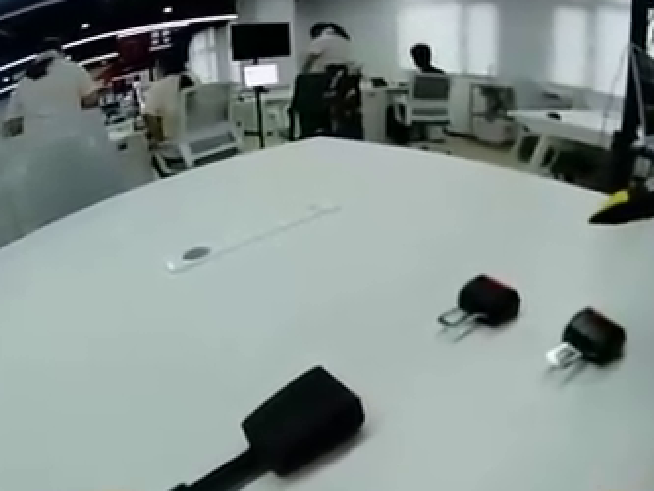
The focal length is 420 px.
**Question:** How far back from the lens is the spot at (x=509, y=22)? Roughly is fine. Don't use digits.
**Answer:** Four hundred thirty-seven centimetres.

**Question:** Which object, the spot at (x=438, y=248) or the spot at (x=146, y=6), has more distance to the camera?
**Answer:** The spot at (x=146, y=6).

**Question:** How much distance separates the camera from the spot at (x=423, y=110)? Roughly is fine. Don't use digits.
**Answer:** Three hundred ninety-eight centimetres.

